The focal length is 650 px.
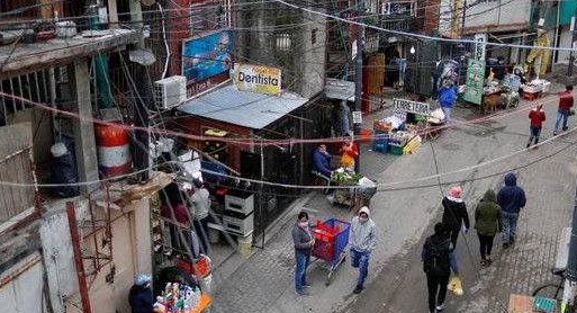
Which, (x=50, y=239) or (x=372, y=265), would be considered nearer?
(x=50, y=239)

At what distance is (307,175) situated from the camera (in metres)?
18.5

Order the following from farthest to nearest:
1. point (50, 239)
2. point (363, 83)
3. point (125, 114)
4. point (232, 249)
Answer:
1. point (363, 83)
2. point (232, 249)
3. point (125, 114)
4. point (50, 239)

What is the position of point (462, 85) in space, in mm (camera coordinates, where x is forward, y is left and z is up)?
(29852, -7921, 3260)

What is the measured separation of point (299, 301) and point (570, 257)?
206 inches

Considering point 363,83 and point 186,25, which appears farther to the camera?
point 363,83

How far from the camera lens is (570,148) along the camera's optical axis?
2271 cm

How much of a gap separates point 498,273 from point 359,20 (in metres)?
8.29

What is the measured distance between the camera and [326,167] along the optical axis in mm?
17850

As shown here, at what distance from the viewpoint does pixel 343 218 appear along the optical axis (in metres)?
17.1

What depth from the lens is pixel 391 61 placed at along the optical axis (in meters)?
30.5

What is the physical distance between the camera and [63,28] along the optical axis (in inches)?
381

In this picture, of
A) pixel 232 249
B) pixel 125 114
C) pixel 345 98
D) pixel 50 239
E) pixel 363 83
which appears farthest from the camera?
pixel 363 83

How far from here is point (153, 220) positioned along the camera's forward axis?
42.8 feet

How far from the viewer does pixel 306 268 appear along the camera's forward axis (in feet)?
45.9

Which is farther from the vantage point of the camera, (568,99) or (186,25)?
(568,99)

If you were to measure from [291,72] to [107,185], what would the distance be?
376 inches

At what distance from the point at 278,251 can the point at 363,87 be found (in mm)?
12968

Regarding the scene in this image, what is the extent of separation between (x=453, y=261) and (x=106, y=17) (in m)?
7.71

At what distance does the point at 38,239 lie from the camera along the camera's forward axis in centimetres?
949

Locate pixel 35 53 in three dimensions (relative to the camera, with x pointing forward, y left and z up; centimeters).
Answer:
(861, 346, 141)

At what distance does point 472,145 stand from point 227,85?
31.5 ft

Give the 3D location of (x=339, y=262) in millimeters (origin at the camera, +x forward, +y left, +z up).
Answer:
(14346, -1107, -2340)
